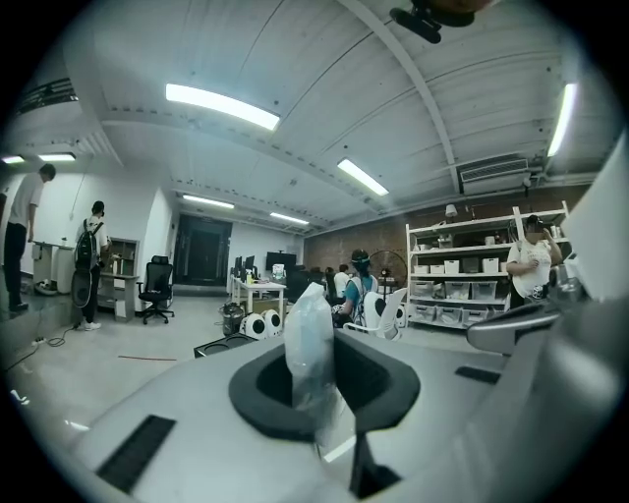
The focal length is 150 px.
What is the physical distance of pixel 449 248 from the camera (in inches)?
79.11

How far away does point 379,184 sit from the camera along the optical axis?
219.1cm

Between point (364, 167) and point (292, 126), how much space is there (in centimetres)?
138.1

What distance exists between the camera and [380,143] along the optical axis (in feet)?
5.74

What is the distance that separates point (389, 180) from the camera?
8.439 feet

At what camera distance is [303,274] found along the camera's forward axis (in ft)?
10.64

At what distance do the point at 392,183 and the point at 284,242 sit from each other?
405.5 centimetres

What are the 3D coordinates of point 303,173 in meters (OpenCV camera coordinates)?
(-0.226, -1.356, 2.325)

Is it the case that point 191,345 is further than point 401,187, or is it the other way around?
point 401,187

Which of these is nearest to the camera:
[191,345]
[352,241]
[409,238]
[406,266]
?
[191,345]

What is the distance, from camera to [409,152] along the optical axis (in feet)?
5.88

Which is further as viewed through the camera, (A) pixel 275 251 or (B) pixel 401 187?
(A) pixel 275 251

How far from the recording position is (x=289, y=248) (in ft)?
18.11

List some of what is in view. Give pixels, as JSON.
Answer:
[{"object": "wad", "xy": [310, 343]}]

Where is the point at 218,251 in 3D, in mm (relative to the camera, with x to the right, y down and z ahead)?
(-3223, -40, 4365)

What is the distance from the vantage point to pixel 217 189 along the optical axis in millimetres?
3023

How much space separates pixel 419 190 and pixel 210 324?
476.7cm

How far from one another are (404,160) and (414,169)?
13.02 inches
